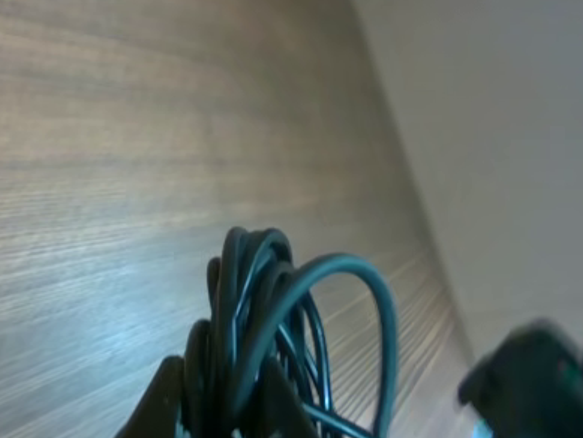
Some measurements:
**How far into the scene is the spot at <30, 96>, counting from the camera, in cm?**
28

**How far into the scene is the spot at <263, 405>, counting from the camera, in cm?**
7

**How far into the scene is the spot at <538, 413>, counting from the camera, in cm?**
16

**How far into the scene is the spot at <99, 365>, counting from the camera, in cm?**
27

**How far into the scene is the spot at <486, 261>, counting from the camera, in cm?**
90

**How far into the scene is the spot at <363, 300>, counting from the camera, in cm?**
60

